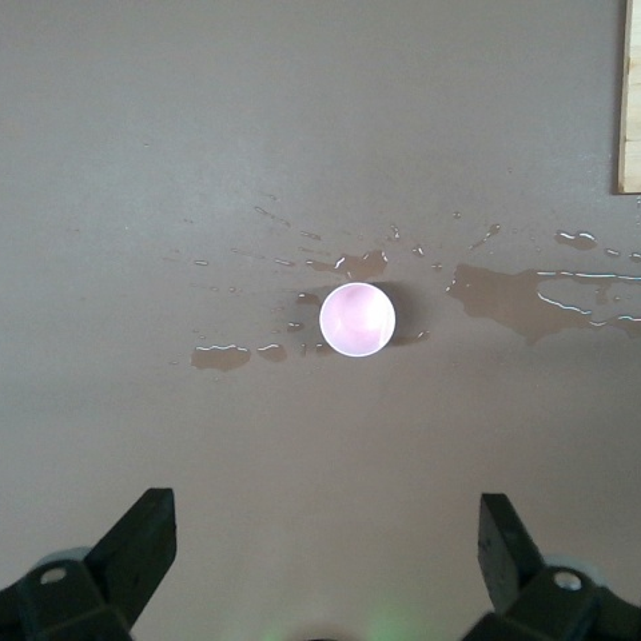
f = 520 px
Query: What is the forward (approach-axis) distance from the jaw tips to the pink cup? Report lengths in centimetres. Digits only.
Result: 39.0
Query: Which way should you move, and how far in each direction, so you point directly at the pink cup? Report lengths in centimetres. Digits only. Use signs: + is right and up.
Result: [0.7, 3.2]
